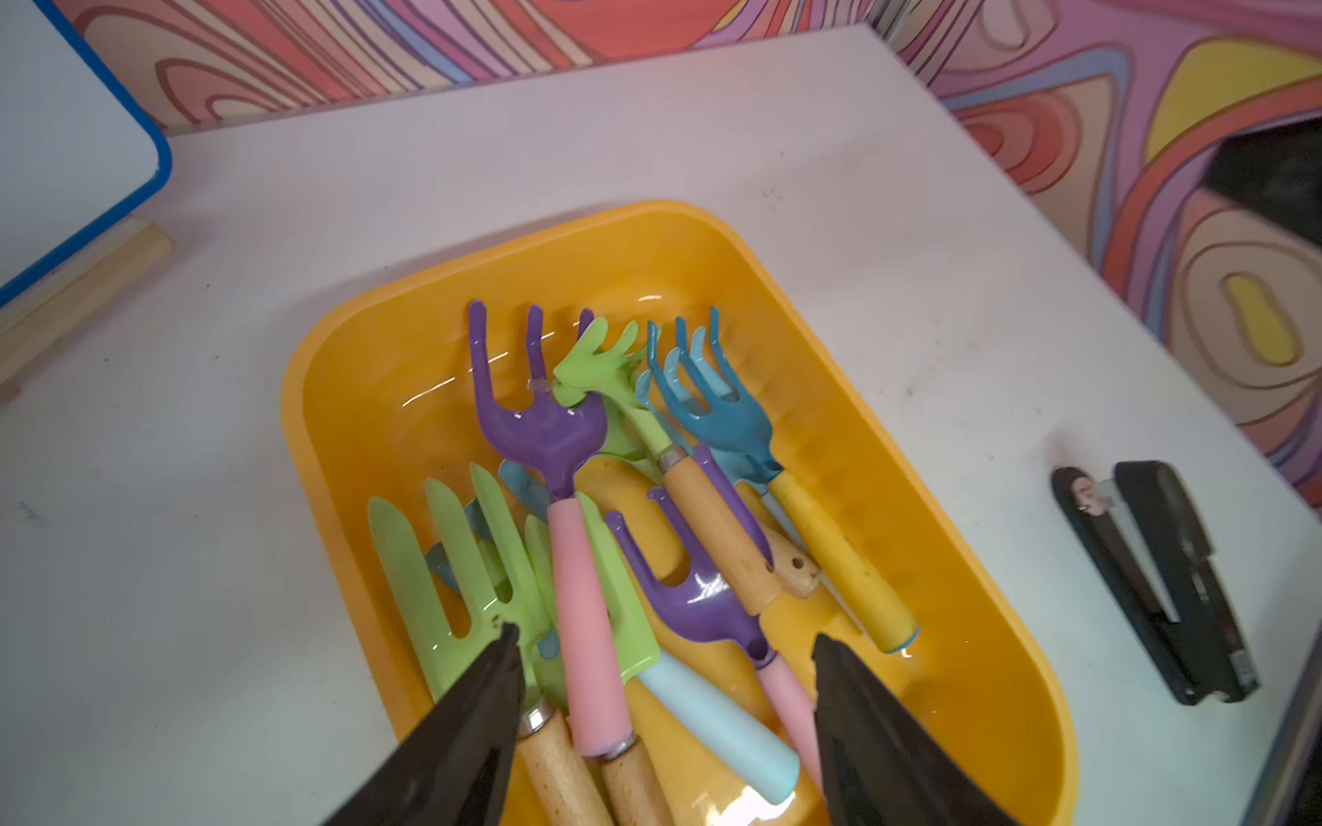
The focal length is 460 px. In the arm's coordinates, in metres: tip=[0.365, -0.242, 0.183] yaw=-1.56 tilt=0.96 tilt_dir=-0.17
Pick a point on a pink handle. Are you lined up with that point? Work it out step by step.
Pink handle: at (594, 686)
Spot straight below the gripper: (595, 663)
Error right in the picture ≈ 0.001 m
Error up in the picture ≈ -0.009 m
Picture right, in the arm's axes = (cos(yaw), sin(yaw)) = (cos(-1.56), sin(-1.56)) = (0.011, -1.000)
Picture up, in the arm's axes = (-sin(yaw), cos(yaw)) = (1.000, 0.011)
Move = error right × picture right + error up × picture up = 0.001 × (0.011, -1.000) + (-0.009) × (1.000, 0.011) = (-0.009, -0.001) m
Goal = tip + move = (0.365, -0.242) + (-0.009, -0.001) = (0.356, -0.243) m
Length of the move = √((-0.009)² + (-0.001)²) = 0.009 m
Lined up (within 0.02 m)? 0.009 < 0.02, so yes
